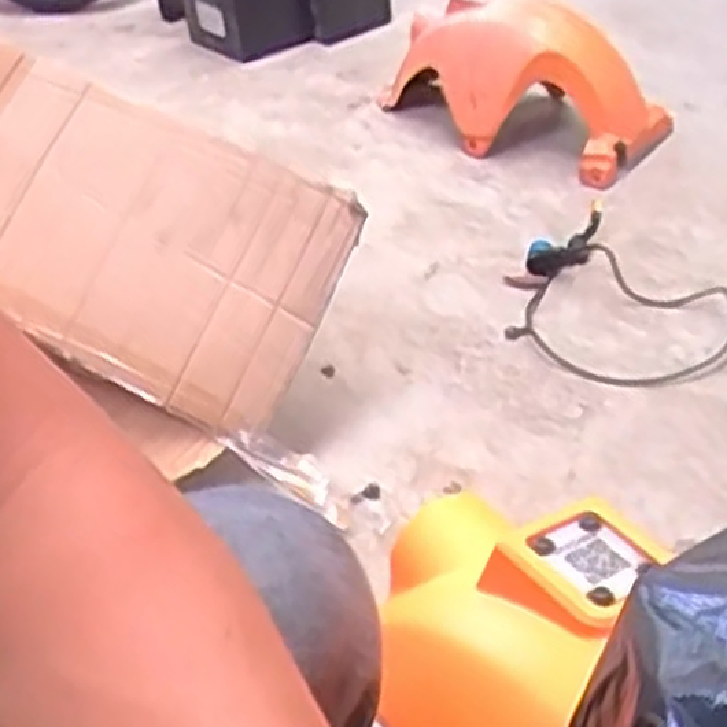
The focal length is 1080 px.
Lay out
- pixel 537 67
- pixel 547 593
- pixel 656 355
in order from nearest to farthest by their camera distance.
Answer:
pixel 547 593, pixel 656 355, pixel 537 67

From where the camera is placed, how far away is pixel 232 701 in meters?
0.260

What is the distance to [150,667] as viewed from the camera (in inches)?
10.14

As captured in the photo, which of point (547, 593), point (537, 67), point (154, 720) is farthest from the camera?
point (537, 67)

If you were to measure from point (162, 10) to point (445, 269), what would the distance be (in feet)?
3.445

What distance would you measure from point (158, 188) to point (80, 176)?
96 mm

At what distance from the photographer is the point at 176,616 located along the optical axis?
26.5 centimetres

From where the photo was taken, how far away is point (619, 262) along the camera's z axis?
1.285m

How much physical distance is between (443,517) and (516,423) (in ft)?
2.068

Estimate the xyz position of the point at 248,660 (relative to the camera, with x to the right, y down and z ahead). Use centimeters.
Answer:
(-2.9, 7.5, 26.9)

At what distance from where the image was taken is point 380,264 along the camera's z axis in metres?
1.361

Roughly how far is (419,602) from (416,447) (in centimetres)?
61.6

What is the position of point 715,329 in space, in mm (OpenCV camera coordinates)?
(377, -36, 1154)

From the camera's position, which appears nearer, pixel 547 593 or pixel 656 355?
pixel 547 593

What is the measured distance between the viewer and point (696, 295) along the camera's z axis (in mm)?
1192

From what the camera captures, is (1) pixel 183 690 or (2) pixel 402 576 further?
(2) pixel 402 576

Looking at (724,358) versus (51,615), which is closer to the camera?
(51,615)

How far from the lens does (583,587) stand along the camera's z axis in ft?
1.314

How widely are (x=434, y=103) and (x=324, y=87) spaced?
0.909 feet

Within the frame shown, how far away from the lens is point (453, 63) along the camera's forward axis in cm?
155.2

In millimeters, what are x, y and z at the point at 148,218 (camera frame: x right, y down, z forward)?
(-208, -140, 1067)

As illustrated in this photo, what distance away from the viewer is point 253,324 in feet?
3.418

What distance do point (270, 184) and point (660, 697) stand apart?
87.2 centimetres
